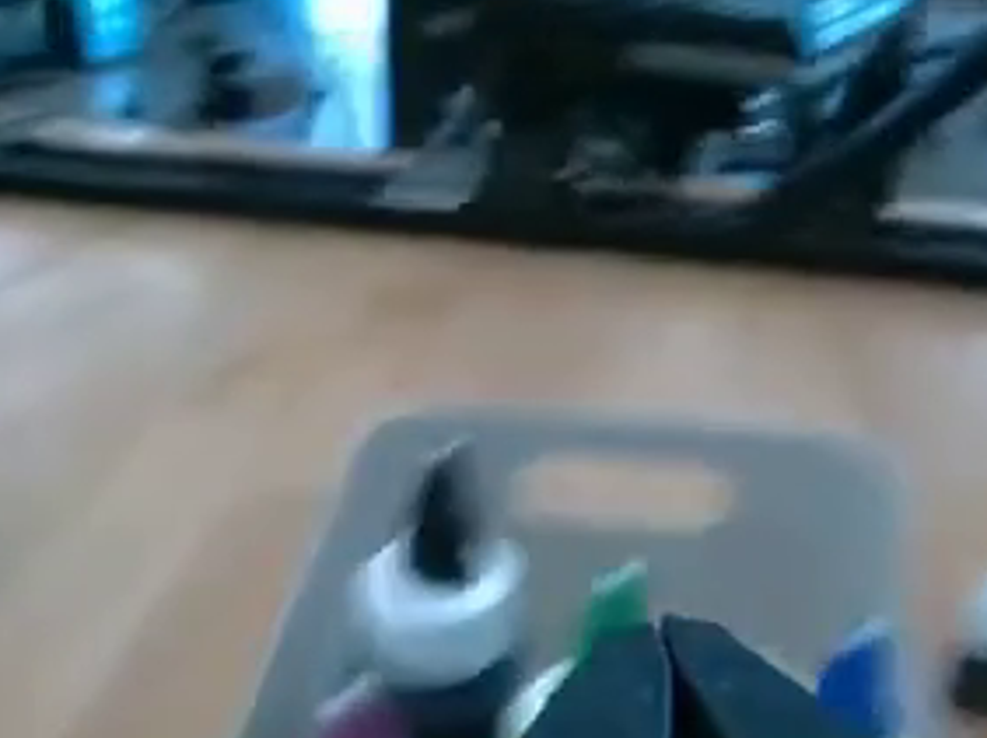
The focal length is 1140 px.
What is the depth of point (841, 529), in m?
0.32
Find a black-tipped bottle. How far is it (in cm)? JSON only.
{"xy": [439, 585], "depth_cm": 19.9}
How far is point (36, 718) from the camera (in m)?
0.31
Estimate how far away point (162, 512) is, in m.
0.40
